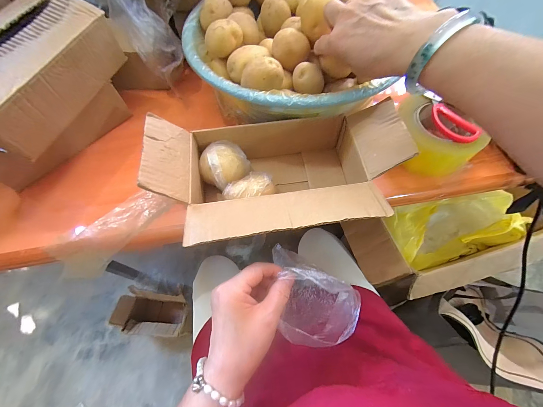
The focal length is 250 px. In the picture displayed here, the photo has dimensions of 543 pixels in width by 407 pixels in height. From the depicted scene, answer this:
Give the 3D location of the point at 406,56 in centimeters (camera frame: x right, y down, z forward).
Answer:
(12.4, -13.5, 22.7)

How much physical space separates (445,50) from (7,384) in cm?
145.4

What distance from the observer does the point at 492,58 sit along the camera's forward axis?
185 millimetres

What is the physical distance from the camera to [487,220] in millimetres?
534

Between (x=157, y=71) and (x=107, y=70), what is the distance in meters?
0.078

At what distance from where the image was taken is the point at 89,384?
0.838m

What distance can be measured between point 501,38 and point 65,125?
0.482m

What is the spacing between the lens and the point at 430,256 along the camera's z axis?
49.4 cm

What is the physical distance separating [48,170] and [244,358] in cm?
39.4

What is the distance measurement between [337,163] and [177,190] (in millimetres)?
231

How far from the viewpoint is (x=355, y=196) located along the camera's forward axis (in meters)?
0.264

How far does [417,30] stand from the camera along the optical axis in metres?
0.218

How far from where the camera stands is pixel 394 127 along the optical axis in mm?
293

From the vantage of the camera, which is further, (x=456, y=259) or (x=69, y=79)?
(x=456, y=259)

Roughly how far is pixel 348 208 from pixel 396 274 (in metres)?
0.299

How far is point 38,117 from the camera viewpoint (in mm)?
301

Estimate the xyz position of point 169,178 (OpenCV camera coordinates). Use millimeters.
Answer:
(-111, -27, 268)

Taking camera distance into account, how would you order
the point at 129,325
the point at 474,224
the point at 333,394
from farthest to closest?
1. the point at 129,325
2. the point at 474,224
3. the point at 333,394

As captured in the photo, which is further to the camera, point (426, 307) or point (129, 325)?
point (129, 325)

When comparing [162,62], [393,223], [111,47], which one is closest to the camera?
[111,47]

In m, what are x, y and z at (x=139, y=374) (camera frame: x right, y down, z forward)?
(-0.461, 0.597, 0.861)

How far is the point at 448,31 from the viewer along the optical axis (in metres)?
0.200

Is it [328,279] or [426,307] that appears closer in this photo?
[328,279]
